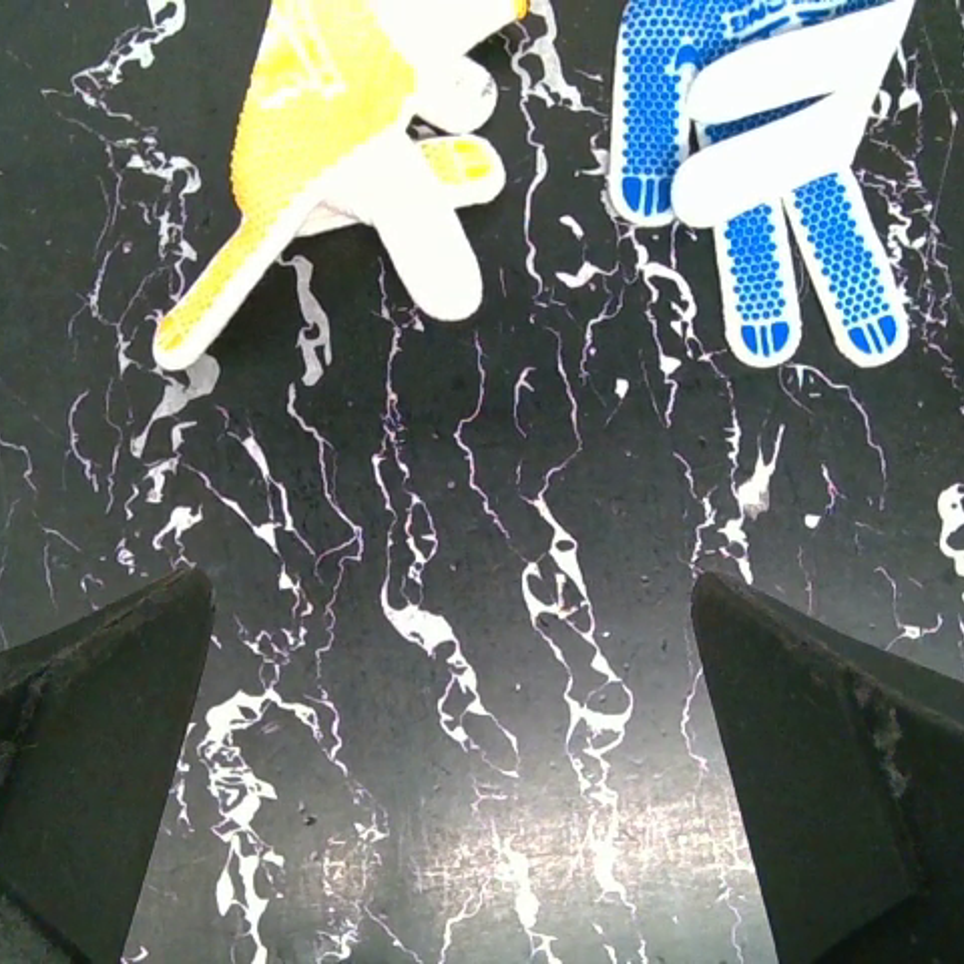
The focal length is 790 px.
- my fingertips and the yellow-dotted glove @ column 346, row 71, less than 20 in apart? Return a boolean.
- True
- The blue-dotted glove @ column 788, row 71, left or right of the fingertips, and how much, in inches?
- Right 4.9 in
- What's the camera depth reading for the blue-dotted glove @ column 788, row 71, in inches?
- Roughly 11.5 in
